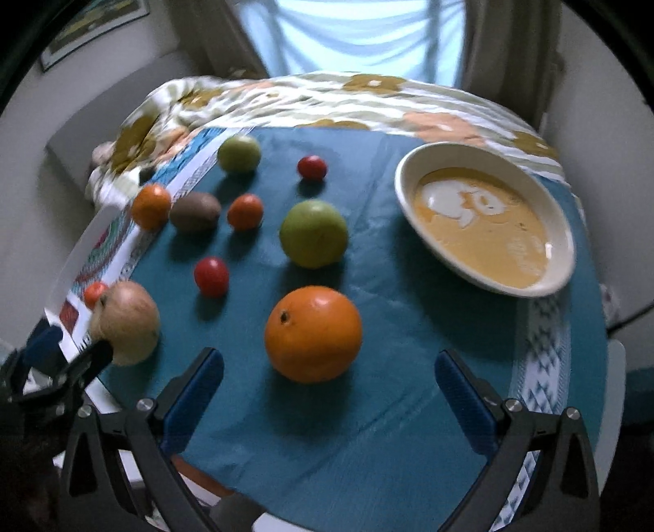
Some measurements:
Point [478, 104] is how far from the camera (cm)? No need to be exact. 72
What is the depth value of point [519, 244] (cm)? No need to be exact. 19
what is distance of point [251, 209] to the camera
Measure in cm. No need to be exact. 21
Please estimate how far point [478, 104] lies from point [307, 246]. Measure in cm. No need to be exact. 111
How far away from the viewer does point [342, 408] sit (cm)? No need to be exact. 15
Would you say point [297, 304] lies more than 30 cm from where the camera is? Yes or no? no
